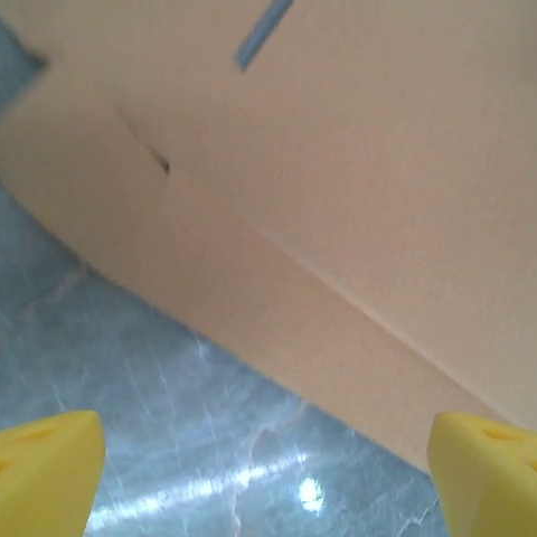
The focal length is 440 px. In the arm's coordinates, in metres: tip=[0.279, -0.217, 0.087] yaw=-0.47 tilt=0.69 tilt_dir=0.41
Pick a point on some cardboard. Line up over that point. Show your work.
Cardboard: pixel (377, 168)
Going straight down, the gripper lands at: (172, 376)
Error right in the picture ≈ 0.095 m
Error up in the picture ≈ 0.087 m
Picture right, in the arm's axes = (cos(yaw), sin(yaw)) = (cos(-0.47), sin(-0.47)) = (0.892, -0.453)
Picture up, in the arm's axes = (-sin(yaw), cos(yaw)) = (0.453, 0.892)
Move = error right × picture right + error up × picture up = 0.095 × (0.892, -0.453) + 0.087 × (0.453, 0.892) = (0.124, 0.035) m
Target = tip + move = (0.279, -0.217) + (0.124, 0.035) = (0.403, -0.182) m
Distance to move = √(0.124² + 0.035²) = 0.129 m
Lined up to begin with (within 0.02 m)? 0.129 ≥ 0.02, so no
